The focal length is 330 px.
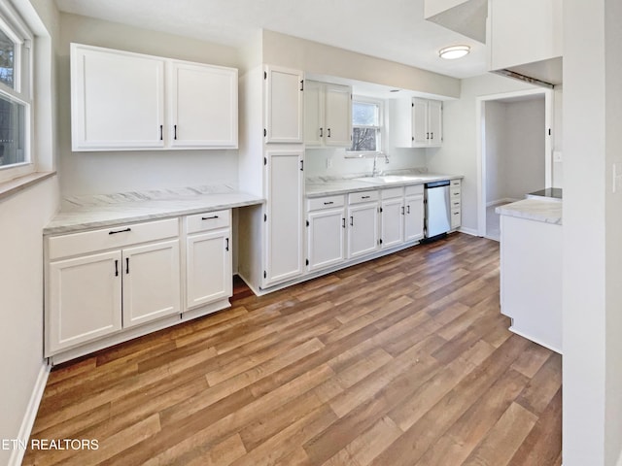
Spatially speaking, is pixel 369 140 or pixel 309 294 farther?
pixel 369 140

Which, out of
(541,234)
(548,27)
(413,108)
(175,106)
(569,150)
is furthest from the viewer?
(413,108)

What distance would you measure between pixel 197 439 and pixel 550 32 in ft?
9.02

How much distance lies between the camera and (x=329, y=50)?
3.40m

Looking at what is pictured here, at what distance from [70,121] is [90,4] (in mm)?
869

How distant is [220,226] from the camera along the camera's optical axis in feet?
9.14

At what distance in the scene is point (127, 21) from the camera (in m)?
2.74

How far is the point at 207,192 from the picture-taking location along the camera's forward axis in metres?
3.38

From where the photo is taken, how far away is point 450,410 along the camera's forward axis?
68.6 inches

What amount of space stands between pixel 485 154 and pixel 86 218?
514 centimetres

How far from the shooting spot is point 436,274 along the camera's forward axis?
12.1 feet

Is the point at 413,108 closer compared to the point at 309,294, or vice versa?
the point at 309,294

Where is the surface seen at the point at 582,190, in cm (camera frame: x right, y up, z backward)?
(97, 15, -119)

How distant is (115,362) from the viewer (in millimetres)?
2186

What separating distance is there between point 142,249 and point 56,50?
5.29 feet

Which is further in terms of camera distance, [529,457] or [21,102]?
[21,102]

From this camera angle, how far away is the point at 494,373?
80.3 inches

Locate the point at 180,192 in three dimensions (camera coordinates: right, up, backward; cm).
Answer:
(-126, 39, -322)

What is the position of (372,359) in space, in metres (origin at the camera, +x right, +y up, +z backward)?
(0.41, -0.84, -2.20)

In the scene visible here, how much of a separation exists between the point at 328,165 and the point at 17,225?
3.43m

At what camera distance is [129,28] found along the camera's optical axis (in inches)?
111

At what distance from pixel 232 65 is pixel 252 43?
36cm

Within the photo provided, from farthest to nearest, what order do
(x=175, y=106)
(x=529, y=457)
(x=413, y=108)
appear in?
(x=413, y=108)
(x=175, y=106)
(x=529, y=457)
